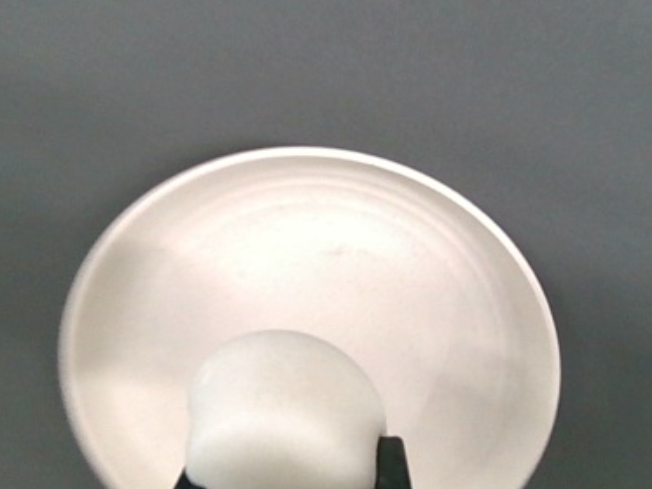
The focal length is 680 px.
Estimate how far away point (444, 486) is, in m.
0.306
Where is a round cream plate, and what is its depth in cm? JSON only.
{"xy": [462, 313], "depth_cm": 28.5}
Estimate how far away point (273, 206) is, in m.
0.273
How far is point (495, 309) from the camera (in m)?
0.280
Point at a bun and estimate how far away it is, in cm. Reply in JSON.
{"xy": [282, 433], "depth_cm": 13.4}
